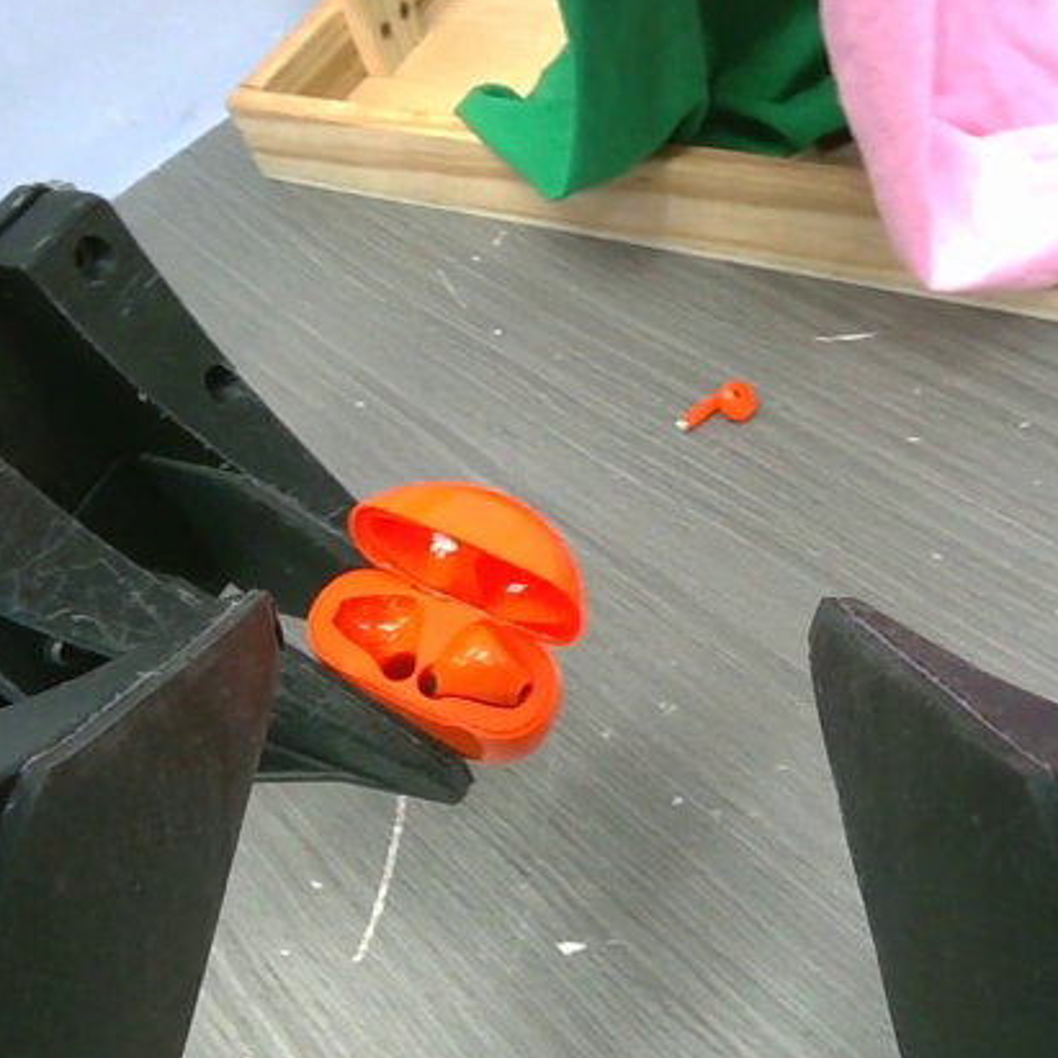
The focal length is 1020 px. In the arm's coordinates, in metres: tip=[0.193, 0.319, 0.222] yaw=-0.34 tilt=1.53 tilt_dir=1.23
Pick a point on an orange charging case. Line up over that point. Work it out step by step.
Orange charging case: at (441, 629)
Going straight down, the gripper lands at: (685, 960)
Offset right in the picture ≈ -0.024 m
Offset up in the picture ≈ 0.017 m
Picture right, in the arm's axes = (cos(yaw), sin(yaw)) = (cos(-0.34), sin(-0.34)) = (0.943, -0.333)
Picture up, in the arm's axes = (-sin(yaw), cos(yaw)) = (0.333, 0.943)
Move = offset right * picture right + offset up * picture up = -0.024 * (0.943, -0.333) + 0.017 * (0.333, 0.943) = (-0.017, 0.024) m
Target = tip + move = (0.193, 0.319) + (-0.017, 0.024) = (0.176, 0.343) m
Distance to move = sqrt((-0.017)^2 + 0.024^2) = 0.029 m
Already lined up (within 0.02 m)? 0.029 >= 0.02, so no
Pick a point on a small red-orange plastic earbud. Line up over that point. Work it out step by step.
Small red-orange plastic earbud: at (737, 402)
Going straight down, the gripper lands at: (685, 960)
Offset right in the picture ≈ 0.041 m
Offset up in the picture ≈ 0.209 m
Picture right, in the arm's axes = (cos(yaw), sin(yaw)) = (cos(-0.34), sin(-0.34)) = (0.943, -0.333)
Picture up, in the arm's axes = (-sin(yaw), cos(yaw)) = (0.333, 0.943)
Move = offset right * picture right + offset up * picture up = 0.041 * (0.943, -0.333) + 0.209 * (0.333, 0.943) = (0.108, 0.183) m
Target = tip + move = (0.193, 0.319) + (0.108, 0.183) = (0.301, 0.502) m
Distance to move = sqrt(0.108^2 + 0.183^2) = 0.212 m
Already lined up (within 0.02 m)? 0.212 >= 0.02, so no
